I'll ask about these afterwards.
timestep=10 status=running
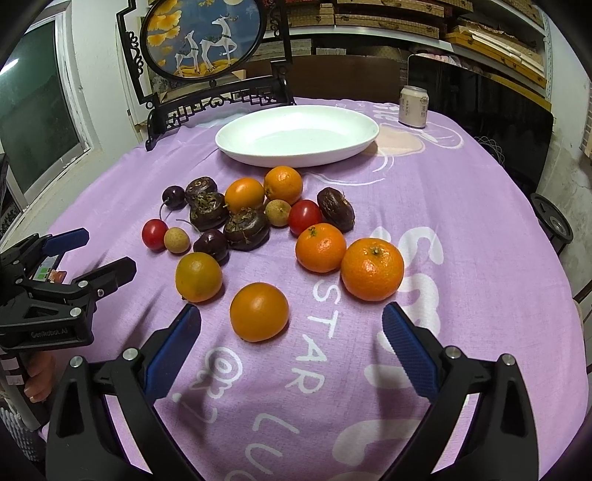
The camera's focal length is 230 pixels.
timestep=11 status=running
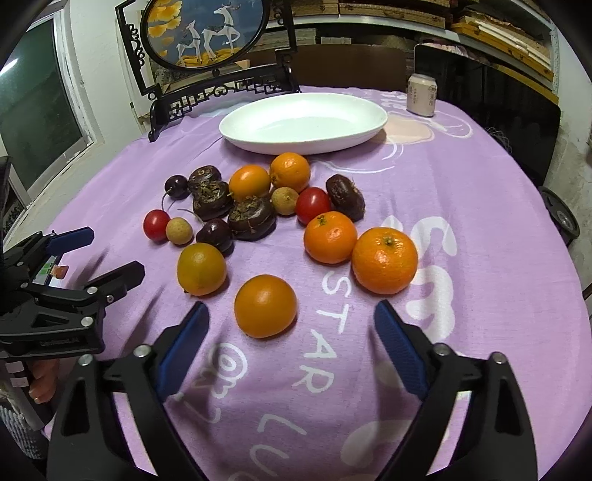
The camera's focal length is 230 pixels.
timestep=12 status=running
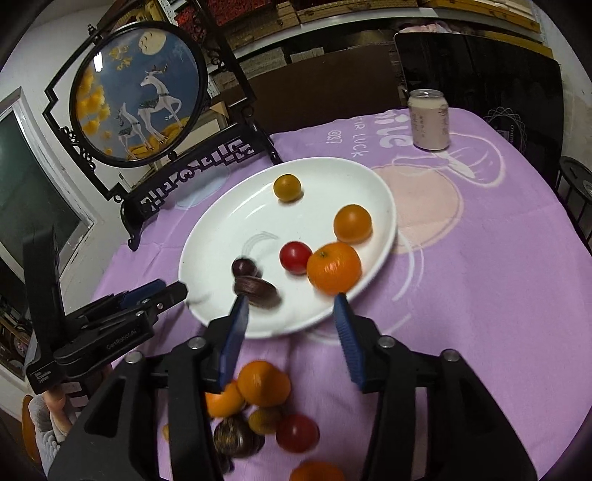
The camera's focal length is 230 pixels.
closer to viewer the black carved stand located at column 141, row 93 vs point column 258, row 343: point column 258, row 343
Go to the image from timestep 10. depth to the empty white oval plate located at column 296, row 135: 14.2 inches
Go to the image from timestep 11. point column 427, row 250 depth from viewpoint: 6.1 inches
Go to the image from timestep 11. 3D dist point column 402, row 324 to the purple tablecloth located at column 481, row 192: 8.8 inches
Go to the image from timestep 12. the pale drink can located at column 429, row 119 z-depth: 9.8 inches
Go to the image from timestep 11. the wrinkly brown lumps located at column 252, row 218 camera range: 7.0 inches
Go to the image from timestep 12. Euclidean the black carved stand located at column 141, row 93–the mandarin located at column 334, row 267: 17.6 inches
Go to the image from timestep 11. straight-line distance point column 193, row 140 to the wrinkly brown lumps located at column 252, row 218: 11.9 inches
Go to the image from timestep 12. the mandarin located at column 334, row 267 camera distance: 6.8 inches
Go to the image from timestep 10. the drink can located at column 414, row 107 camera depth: 14.4 inches
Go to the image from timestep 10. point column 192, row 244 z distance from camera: 8.2 inches
